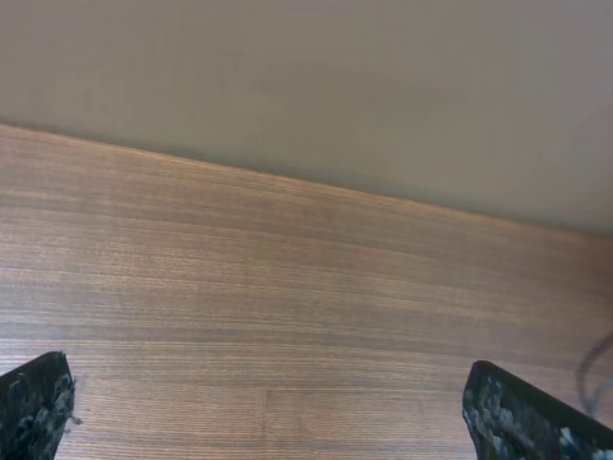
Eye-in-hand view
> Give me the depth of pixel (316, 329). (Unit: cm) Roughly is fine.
Roughly 45 centimeters from the viewpoint.
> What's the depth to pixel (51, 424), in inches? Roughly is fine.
Pixel (51, 424) sits about 3 inches away.
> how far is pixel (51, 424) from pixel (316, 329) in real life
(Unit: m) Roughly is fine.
Straight line: 0.38 meters.
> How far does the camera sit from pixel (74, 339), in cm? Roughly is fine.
Close to 36 centimeters.
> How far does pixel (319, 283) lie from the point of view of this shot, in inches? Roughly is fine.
Depth: 19 inches.
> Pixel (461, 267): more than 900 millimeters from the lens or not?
No.
